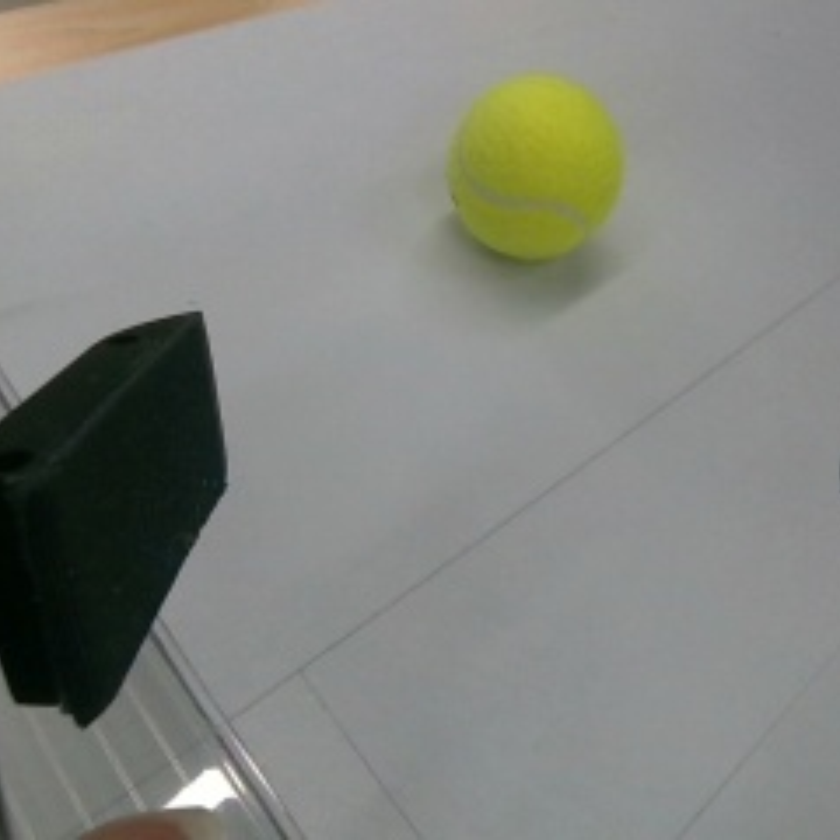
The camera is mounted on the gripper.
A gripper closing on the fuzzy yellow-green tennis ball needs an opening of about 6 cm.
